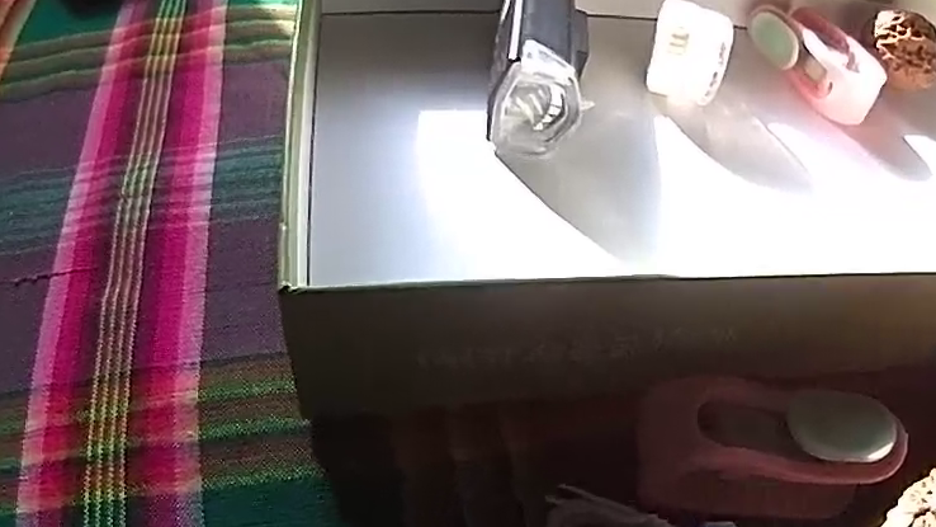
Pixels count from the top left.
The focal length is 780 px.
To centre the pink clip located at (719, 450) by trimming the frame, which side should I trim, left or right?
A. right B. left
B
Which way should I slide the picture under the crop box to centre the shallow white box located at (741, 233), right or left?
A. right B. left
B
